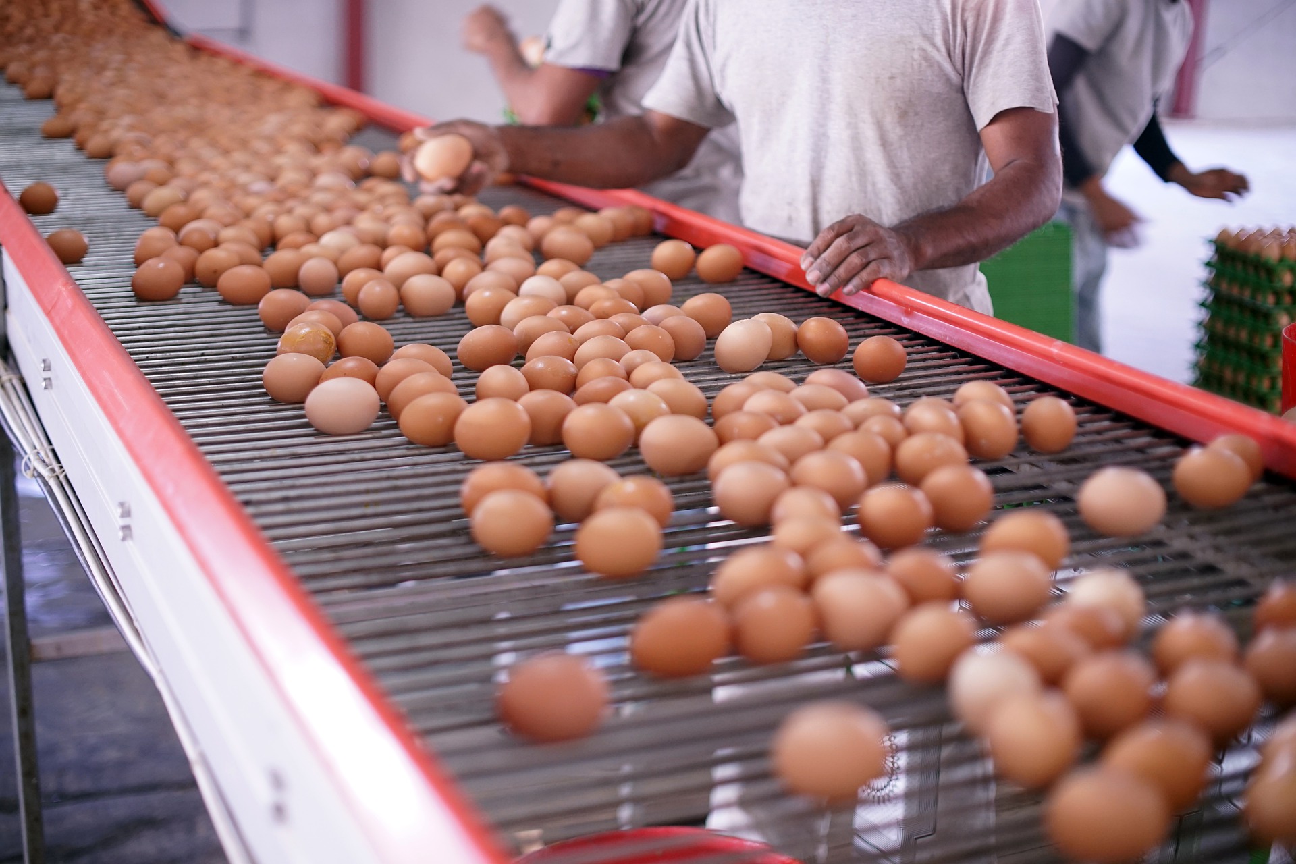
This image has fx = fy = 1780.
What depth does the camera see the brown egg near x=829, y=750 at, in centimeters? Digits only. 83
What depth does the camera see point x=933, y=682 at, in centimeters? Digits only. 88
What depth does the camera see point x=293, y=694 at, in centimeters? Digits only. 81
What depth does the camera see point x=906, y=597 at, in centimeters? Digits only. 90
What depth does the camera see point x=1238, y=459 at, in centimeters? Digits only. 98
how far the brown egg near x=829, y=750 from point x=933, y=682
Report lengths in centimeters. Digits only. 8
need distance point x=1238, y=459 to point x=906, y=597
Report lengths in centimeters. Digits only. 22
